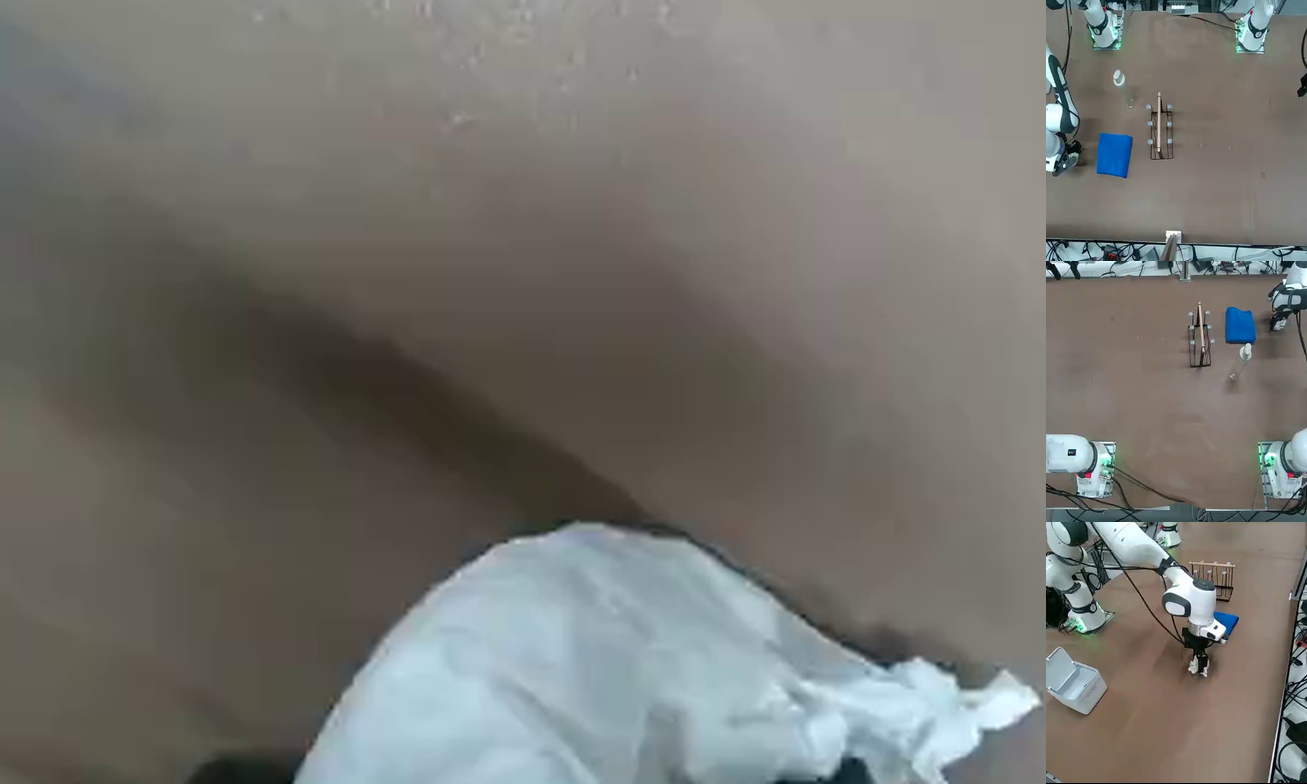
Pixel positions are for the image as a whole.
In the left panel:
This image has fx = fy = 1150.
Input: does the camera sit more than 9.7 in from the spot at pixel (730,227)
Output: No
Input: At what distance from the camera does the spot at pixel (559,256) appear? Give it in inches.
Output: 5.8 in
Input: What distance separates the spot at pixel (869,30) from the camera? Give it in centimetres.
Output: 14.2 cm
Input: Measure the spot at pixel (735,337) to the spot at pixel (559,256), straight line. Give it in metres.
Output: 0.025 m
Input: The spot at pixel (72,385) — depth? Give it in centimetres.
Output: 15.3 cm
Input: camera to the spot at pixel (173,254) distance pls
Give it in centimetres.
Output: 14.9 cm
